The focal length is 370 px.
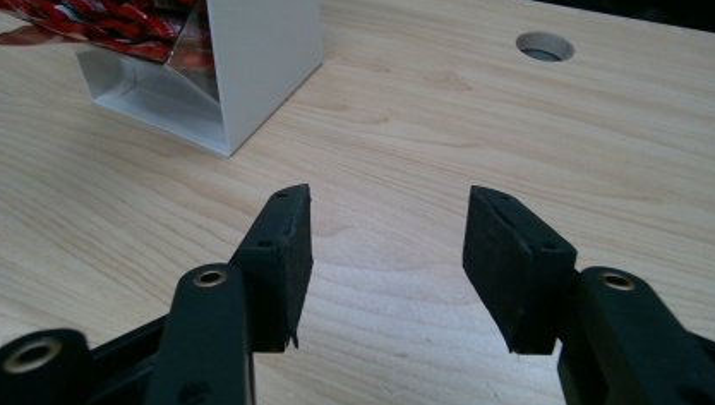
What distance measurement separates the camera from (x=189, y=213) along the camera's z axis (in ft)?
0.73

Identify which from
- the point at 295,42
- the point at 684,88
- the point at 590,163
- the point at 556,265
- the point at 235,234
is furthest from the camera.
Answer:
the point at 684,88

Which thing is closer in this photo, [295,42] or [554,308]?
[554,308]

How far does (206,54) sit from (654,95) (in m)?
0.33

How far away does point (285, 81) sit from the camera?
0.28 metres

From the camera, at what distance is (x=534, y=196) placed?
228 millimetres

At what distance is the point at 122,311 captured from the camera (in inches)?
7.34

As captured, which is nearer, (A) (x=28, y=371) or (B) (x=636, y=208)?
(A) (x=28, y=371)

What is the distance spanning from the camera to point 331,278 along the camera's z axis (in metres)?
0.20

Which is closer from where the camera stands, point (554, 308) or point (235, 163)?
point (554, 308)

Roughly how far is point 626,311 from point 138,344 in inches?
3.29

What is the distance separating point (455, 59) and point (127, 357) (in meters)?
0.32

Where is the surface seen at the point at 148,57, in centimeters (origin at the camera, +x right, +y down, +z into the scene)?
(-10.4, -7.2, 18.3)

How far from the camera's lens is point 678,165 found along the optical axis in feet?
0.80

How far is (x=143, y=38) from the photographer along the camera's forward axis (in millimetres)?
183

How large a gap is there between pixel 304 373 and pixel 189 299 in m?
0.12

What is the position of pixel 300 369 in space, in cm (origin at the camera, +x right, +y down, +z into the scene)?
(-2.6, 7.6, 16.9)

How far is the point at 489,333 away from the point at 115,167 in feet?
0.82

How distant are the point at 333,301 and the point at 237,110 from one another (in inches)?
5.36

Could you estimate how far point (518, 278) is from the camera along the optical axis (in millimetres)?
78

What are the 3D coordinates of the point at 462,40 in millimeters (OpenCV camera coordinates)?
(95, -147, 337)

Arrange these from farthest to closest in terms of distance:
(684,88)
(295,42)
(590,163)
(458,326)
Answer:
(684,88) > (295,42) > (590,163) > (458,326)

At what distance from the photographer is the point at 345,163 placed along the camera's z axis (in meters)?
0.25
